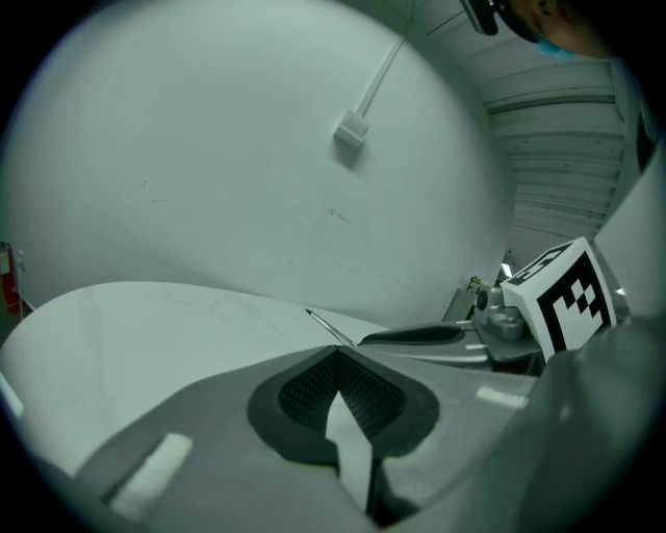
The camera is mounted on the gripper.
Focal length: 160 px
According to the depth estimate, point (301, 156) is 37.1 cm from the camera.
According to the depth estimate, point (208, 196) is 31.5 cm from the camera.
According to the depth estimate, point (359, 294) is 56.9 cm from the camera.
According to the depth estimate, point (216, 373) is 16.7 cm from the camera.
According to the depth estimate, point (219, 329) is 24.8 cm from the camera.
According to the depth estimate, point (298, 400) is 6.1 cm from the camera.
